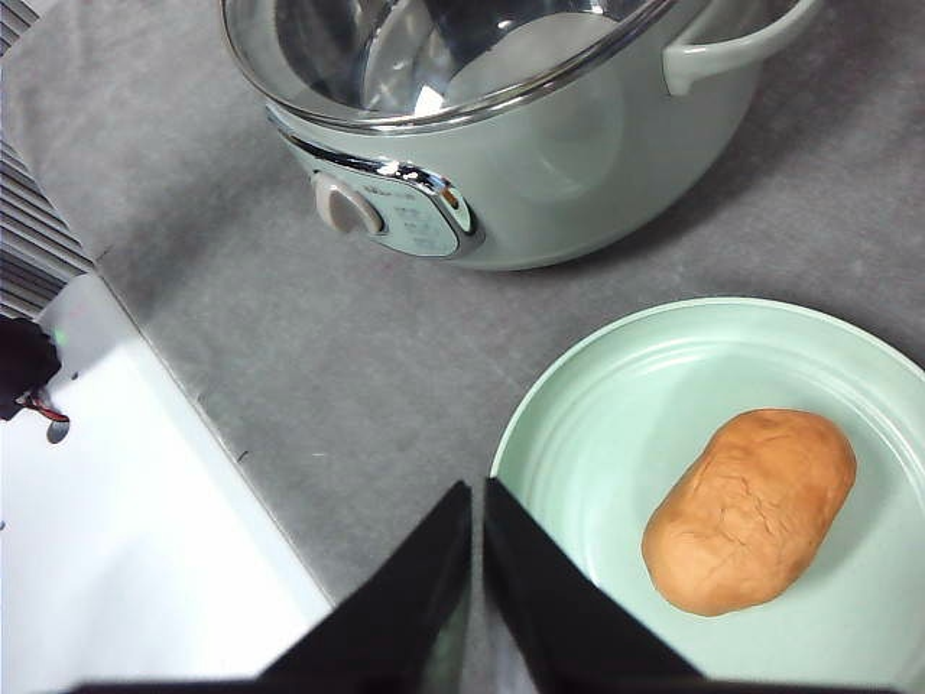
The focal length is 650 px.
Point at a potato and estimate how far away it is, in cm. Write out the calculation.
Location: (740, 527)
Opposite edges: (677, 606), (824, 420)
Apparent size = √((824 - 677)² + (606 - 420)²) = 237 px
Real size ≈ 8.7 cm
Depth = focal length × real size / apparent size = 650 × 8.7 / 237 = 23.9 cm
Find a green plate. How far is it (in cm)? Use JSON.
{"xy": [612, 425], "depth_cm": 31.1}
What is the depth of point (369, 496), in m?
0.35
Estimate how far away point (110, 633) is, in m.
0.37
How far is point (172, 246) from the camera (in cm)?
46.8
